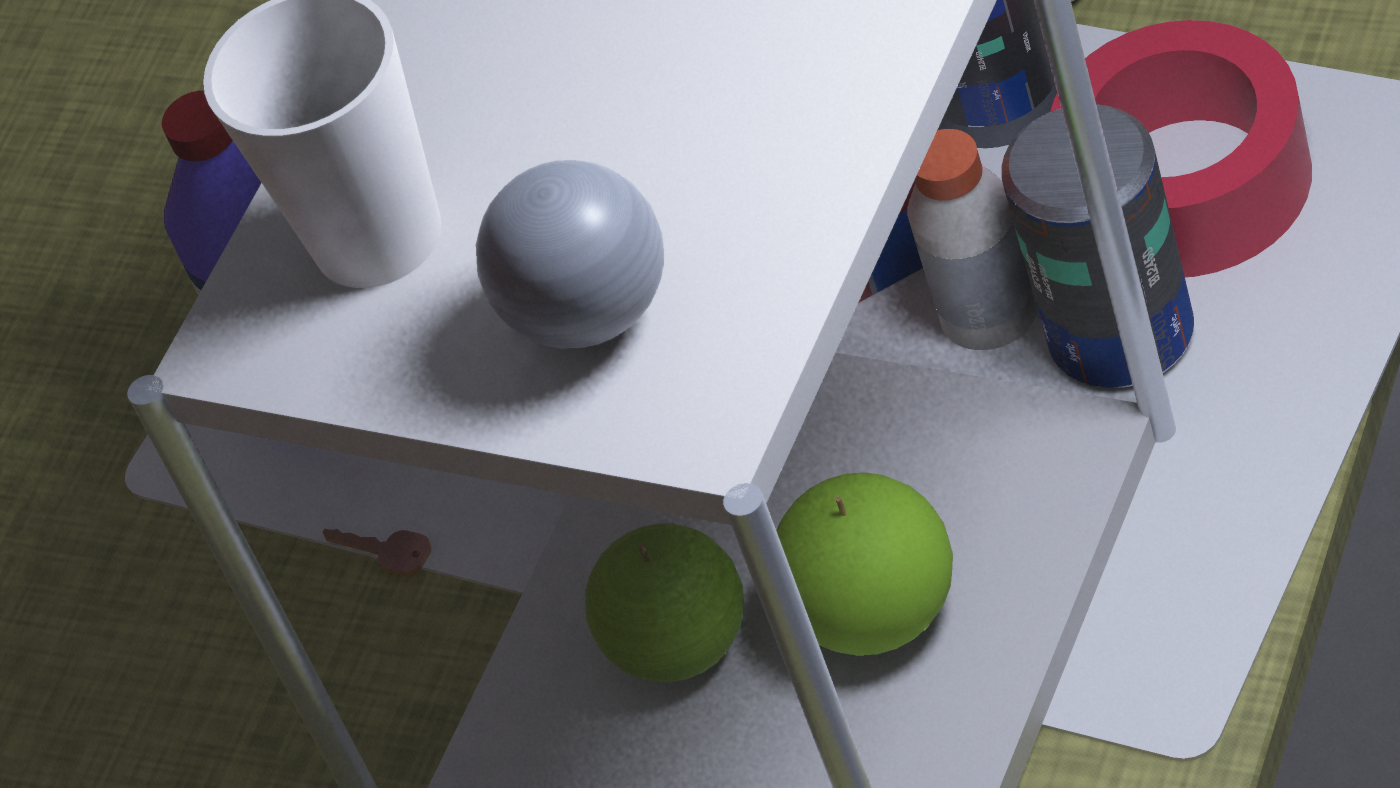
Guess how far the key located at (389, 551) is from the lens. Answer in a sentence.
Seen from the camera, the key located at (389, 551) lies at a depth of 1.94 m.

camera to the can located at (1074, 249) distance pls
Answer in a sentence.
The camera sees the can located at (1074, 249) at a depth of 1.83 m.

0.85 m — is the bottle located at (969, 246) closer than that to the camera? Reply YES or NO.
NO

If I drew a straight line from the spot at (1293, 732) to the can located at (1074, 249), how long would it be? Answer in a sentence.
A string stretched from the spot at (1293, 732) to the can located at (1074, 249) would measure 1.12 m.

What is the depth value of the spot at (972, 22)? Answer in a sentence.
Seen from the camera, the spot at (972, 22) lies at a depth of 1.61 m.

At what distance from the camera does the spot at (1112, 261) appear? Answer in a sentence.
The camera is separated from the spot at (1112, 261) by 1.79 m.

